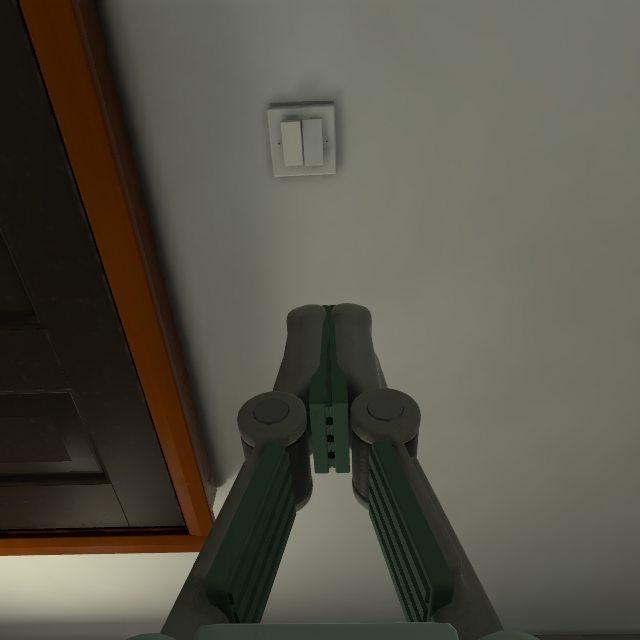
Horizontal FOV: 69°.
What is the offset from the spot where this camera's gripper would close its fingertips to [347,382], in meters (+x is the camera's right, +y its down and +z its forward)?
(0.004, 0.002, -0.024)

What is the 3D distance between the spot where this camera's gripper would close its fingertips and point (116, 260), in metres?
0.511

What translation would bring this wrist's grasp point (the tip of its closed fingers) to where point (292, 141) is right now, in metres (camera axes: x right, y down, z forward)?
(-0.038, -0.242, 0.464)

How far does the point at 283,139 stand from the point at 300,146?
0.023m

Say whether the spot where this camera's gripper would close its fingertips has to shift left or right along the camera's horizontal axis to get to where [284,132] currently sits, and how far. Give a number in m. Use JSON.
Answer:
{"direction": "left", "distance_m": 0.048}

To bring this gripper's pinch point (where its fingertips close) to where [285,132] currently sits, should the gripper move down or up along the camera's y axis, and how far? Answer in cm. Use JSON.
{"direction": "up", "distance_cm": 25.0}

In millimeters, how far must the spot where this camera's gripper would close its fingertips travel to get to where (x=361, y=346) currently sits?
17

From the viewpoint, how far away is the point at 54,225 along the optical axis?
0.566 meters

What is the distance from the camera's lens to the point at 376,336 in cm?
77.3

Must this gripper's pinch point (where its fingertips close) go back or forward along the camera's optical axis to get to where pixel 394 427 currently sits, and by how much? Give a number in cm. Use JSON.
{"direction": "back", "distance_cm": 4.1}

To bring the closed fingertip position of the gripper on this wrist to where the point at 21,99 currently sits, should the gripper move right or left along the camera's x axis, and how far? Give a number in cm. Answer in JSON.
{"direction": "left", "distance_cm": 31.8}

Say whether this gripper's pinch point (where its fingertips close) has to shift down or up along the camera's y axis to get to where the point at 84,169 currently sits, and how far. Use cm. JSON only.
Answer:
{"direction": "up", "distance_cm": 17.9}

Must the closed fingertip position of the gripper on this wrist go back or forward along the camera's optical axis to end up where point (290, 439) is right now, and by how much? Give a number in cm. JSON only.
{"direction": "back", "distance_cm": 3.9}

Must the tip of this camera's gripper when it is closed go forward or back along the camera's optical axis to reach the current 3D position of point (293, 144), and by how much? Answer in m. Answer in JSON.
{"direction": "forward", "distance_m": 0.467}

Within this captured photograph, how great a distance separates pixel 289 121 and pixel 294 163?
0.053 metres

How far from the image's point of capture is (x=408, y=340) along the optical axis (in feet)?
2.547

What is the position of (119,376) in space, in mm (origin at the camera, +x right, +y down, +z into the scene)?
(-294, 83, 686)

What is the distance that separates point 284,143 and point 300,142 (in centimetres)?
2.1

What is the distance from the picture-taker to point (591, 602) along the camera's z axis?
3.891 ft

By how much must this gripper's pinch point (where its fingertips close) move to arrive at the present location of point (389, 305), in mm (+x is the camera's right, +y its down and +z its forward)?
(107, -36, 606)
